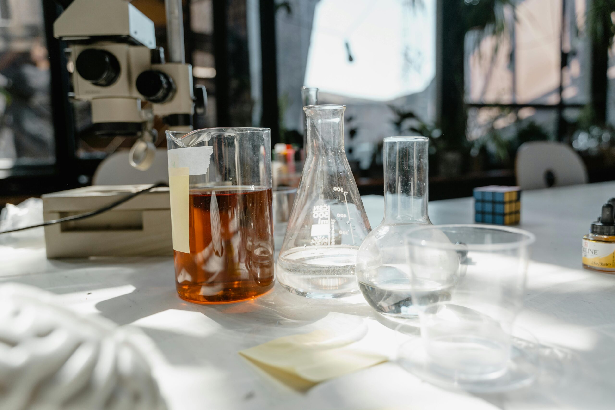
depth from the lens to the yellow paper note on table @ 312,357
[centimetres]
The depth is 39.6 centimetres.
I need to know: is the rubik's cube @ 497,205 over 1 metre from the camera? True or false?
False
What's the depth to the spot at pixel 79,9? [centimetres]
Looks like 61.0 centimetres.
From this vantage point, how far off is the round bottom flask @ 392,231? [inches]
That's 18.6 inches.
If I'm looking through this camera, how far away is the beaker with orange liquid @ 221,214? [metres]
It's about 0.492 metres away.
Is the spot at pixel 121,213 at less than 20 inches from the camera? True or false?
False
